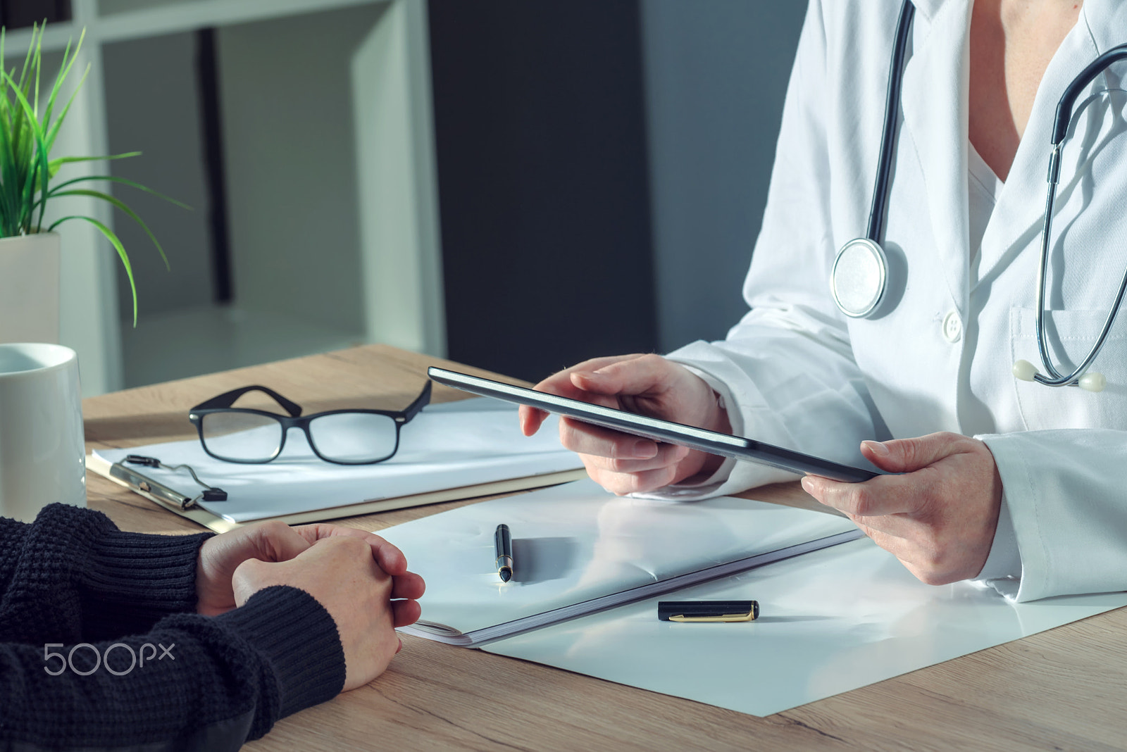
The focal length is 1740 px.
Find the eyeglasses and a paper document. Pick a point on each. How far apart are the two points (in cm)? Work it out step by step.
Eyeglasses: at (317, 429), depth ≈ 112.8 cm
Paper document: at (408, 473), depth ≈ 107.3 cm
Gap across the image ≈ 6.9 cm
Depth gap = 112.8 − 107.3 = 5.5 cm
Total distance = √(gap across the image² + depth gap²) = √(6.9² + 5.5²) = 8.8 cm
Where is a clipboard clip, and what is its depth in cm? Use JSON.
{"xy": [163, 489], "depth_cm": 104.7}
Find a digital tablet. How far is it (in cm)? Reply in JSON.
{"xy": [654, 427], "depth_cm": 85.7}
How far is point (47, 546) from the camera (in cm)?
85.5
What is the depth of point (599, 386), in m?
1.03
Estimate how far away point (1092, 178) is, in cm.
101.0
